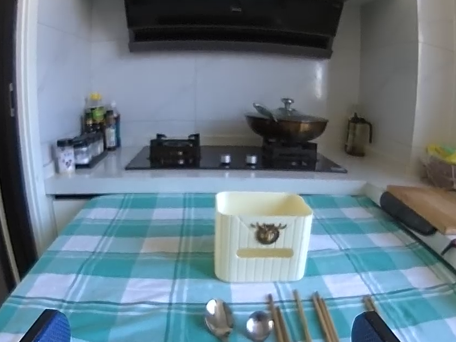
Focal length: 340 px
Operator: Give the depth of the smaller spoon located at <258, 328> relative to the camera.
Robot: 43.8 cm
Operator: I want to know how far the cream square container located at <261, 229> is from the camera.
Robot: 53.4 cm
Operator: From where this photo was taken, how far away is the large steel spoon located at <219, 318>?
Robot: 45.6 cm
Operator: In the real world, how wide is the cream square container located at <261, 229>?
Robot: 15.7 cm
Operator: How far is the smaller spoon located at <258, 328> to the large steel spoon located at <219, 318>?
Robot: 5.7 cm
